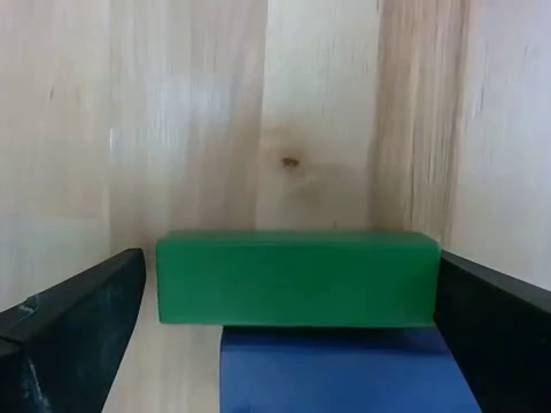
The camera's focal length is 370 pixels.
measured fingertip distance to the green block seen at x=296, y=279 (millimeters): 14
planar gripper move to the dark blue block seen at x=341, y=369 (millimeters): 13 to the right, 21 down
